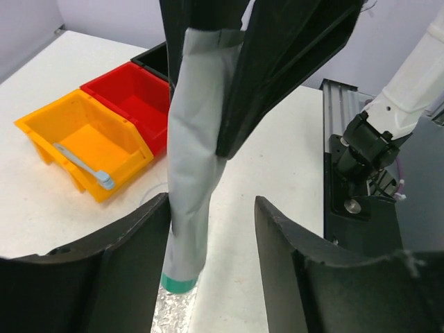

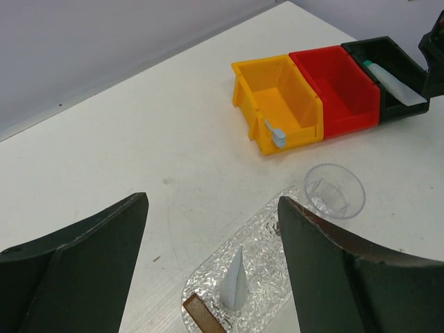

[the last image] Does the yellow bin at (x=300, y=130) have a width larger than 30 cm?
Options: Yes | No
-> No
